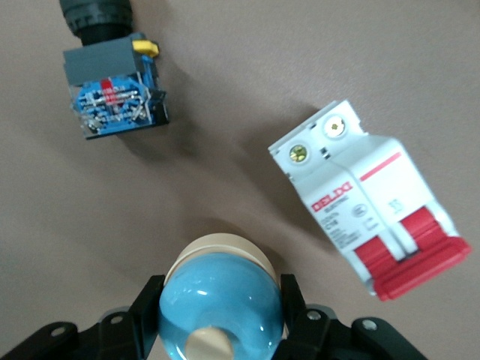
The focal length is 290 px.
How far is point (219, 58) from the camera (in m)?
0.147
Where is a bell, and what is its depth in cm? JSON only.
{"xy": [221, 300], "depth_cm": 12.8}
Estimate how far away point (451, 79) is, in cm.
14.3
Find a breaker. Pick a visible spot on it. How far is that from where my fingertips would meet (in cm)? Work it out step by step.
Where the fingertips would meet: pixel (222, 286), depth: about 16.4 cm
Breaker: pixel (367, 217), depth: about 9.4 cm
Ahead = object depth - fingertip depth = 9.4 - 16.4 = -7.0 cm
Right of the fingertips: about 5.2 cm
Down from the fingertips: about -4.8 cm
Straight-line distance = sqrt(ahead^2 + right^2 + down^2) = sqrt((-7.0)^2 + 5.2^2 + (-4.8)^2) = 10.0 cm
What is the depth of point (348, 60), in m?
0.144
